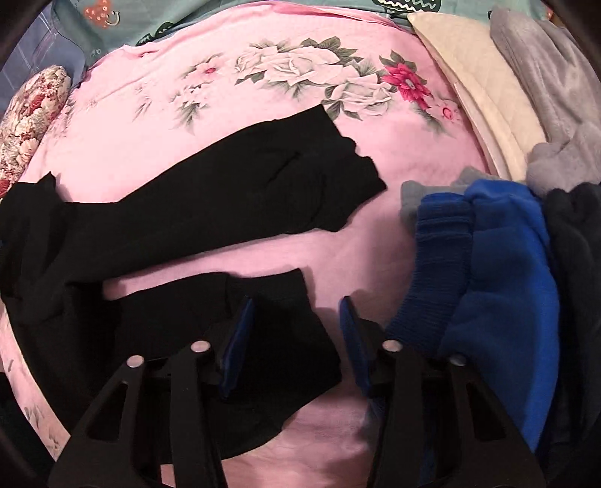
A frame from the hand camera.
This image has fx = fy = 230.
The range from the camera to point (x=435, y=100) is 20.4 centimetres.
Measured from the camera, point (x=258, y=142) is 17.2 centimetres away.
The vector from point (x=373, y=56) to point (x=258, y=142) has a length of 21.8 centimetres.
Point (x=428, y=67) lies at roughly 21.8 centimetres from the camera.
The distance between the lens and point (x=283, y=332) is 12.9 centimetres.
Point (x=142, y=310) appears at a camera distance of 13.2 centimetres.
